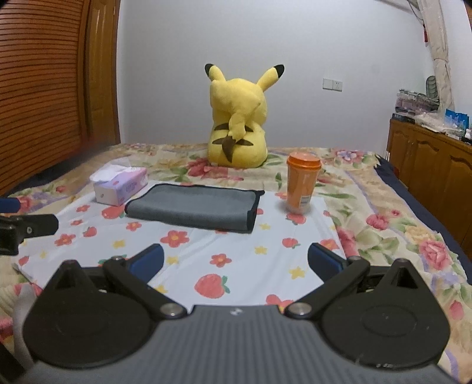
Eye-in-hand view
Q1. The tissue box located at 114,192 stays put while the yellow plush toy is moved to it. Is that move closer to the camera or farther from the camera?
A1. closer

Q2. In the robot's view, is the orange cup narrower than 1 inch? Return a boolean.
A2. false

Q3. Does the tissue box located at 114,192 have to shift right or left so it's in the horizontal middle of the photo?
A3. right

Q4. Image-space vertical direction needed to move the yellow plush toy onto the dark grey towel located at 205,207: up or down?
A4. down

